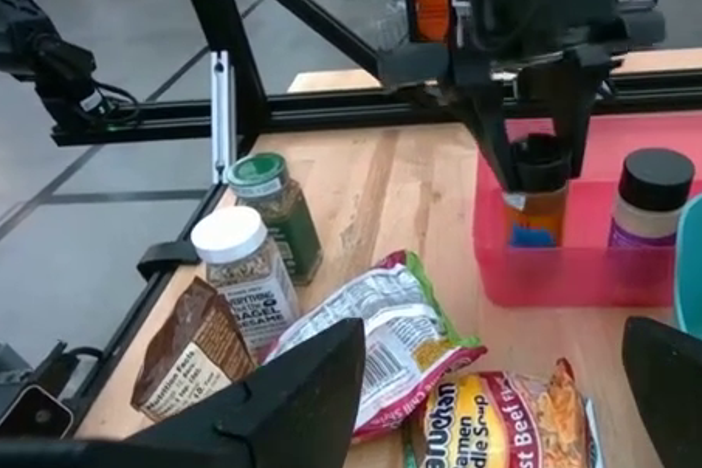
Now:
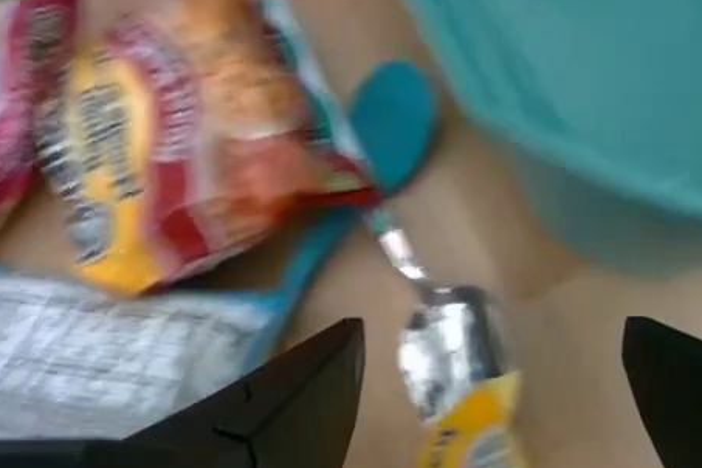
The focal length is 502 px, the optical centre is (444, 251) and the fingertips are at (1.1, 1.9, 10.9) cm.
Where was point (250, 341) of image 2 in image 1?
out of view
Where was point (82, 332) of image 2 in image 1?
out of view
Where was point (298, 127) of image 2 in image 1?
out of view
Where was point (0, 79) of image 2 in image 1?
[422, 383]
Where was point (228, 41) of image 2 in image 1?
[576, 448]
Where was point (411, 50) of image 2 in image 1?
out of view
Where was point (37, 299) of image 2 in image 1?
out of view
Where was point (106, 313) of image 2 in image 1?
out of view
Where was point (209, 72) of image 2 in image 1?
[551, 455]
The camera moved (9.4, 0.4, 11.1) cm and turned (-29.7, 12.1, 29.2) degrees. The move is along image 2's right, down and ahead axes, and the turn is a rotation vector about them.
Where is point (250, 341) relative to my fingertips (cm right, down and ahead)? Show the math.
Same point in image 1: out of view, so can't triangulate
Depth by eye ≈ 16.3 cm
Right of the camera = (x − centre x) × depth ÷ focal length = (250 − 444) × 16.3 ÷ 502 = -6.3 cm
Down from the camera = (y − centre y) × depth ÷ focal length = (341 − 251) × 16.3 ÷ 502 = 2.9 cm
Offset = (right, down, depth) − fingertips = (-6.3, 2.9, 16.3) − (1.1, 1.9, 10.9) = (-7.4, 1.0, 5.4) cm
Between the fingers? no
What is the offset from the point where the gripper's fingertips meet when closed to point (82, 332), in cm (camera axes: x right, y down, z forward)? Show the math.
Same point in image 1: out of view, so can't triangulate
Depth by eye ≈ 16.7 cm
Right of the camera ≈ -12.2 cm
Down from the camera ≈ 2.7 cm
Offset = (right, down, depth) − fingertips = (-12.2, 2.7, 16.7) − (1.1, 1.9, 10.9) = (-13.3, 0.8, 5.8) cm
Between the fingers? no
